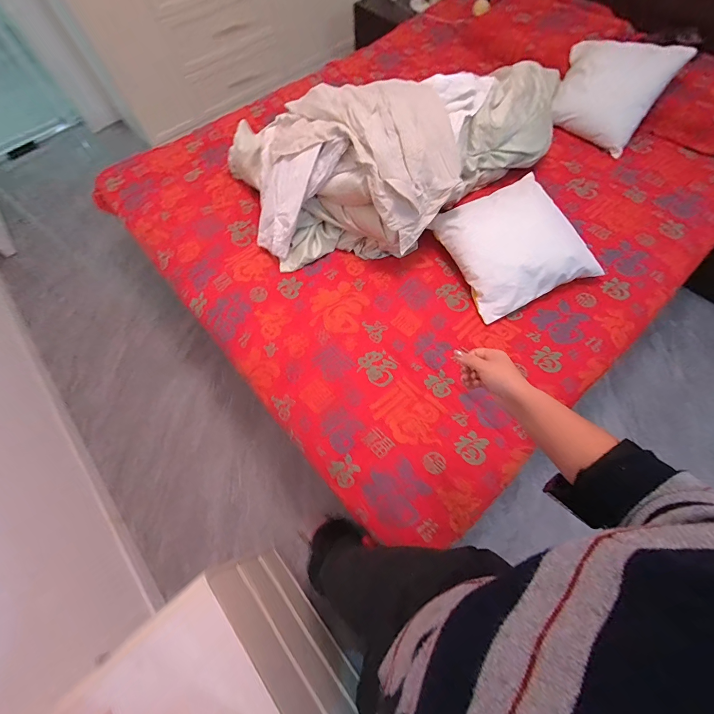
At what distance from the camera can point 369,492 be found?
0.801 meters

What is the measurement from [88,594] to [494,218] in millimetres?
1730

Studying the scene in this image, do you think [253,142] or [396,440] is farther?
[253,142]

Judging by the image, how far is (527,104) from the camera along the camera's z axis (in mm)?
1167

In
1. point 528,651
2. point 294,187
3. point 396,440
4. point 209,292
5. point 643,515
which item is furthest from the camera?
point 209,292

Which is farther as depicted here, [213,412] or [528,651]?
[213,412]

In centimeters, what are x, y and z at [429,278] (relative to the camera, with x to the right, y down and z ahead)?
(24.1, -25.8, 108.4)

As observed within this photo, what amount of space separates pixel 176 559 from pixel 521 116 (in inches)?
82.14

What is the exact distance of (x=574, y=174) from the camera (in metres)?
1.322

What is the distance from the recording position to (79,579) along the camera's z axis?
1.027m

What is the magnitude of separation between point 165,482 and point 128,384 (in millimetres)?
513

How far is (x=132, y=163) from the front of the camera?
1422 millimetres

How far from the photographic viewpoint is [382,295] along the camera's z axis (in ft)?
3.461

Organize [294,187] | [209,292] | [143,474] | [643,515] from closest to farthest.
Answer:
[643,515], [294,187], [209,292], [143,474]

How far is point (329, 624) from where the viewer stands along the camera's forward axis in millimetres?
1117

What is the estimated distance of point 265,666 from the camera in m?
0.678

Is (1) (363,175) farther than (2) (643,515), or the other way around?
(1) (363,175)

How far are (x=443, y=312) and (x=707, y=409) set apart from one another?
139.5 centimetres

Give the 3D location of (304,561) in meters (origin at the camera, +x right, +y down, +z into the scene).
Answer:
(-0.193, 0.747, 1.199)

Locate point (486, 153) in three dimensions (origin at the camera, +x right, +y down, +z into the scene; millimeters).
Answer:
(469, -736, 1184)

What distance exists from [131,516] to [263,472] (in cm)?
51.1

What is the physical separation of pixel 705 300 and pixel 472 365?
1.871 m

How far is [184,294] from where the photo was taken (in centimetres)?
113.5
